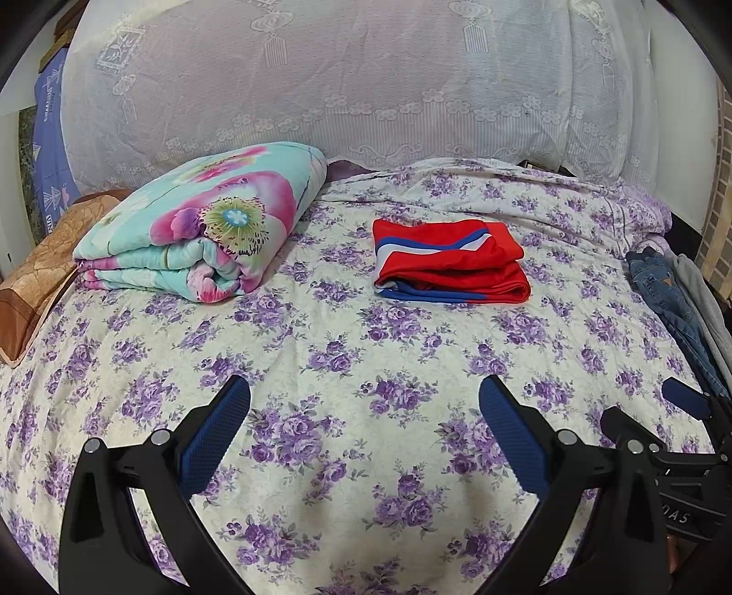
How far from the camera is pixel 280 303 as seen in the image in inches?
12.84

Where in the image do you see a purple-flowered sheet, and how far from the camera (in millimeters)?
(366, 348), 287 millimeters

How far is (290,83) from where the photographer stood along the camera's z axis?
1.548 ft

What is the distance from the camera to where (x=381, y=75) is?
464 millimetres

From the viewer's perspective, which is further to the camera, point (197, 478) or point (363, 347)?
point (363, 347)

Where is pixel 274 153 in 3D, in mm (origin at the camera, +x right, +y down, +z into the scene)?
(-177, -292, 482)

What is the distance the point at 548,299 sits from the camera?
343 millimetres

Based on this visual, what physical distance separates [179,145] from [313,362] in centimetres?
69.3

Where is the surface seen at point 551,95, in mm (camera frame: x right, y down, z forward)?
(425, -465, 399)

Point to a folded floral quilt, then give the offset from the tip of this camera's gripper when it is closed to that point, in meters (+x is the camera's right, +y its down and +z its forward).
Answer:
(206, 219), offset (-0.182, -0.130, 0.151)

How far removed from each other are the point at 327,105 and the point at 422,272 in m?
0.463

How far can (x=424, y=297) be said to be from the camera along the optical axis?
0.347 m

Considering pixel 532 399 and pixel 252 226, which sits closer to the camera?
pixel 532 399

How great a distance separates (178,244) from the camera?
0.302 m

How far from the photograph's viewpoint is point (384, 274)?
0.327 metres

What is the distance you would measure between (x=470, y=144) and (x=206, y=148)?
642 mm

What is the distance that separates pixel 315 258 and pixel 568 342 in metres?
0.375

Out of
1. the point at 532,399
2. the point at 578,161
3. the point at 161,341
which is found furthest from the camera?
the point at 578,161

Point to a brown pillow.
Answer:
(40,283)

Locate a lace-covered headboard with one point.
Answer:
(342, 83)

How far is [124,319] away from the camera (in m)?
0.282
